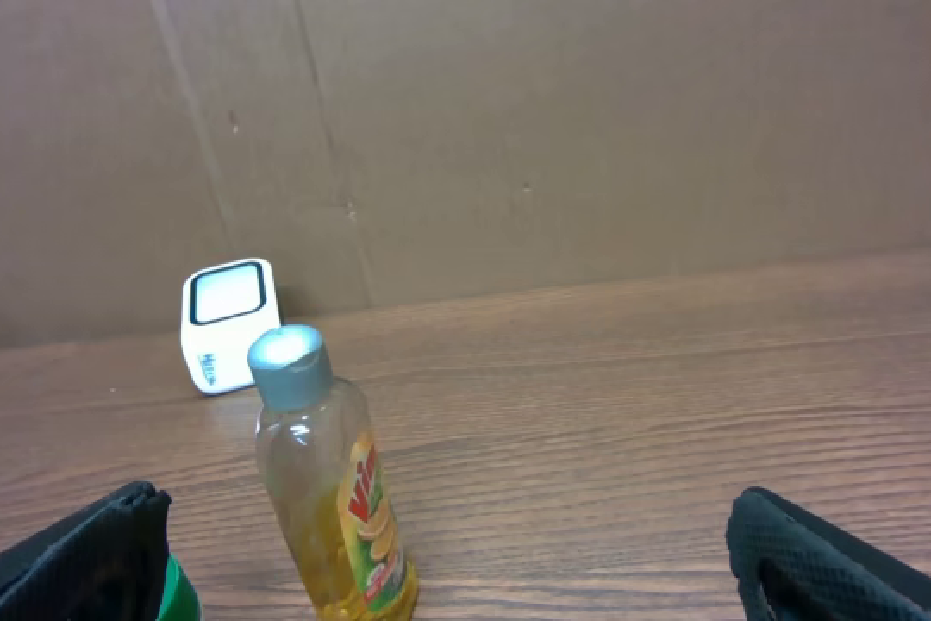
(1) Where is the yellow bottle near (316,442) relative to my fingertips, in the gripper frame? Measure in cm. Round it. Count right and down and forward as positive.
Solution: (-6, 7, 11)
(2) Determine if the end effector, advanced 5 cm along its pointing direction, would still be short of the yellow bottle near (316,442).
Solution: Yes
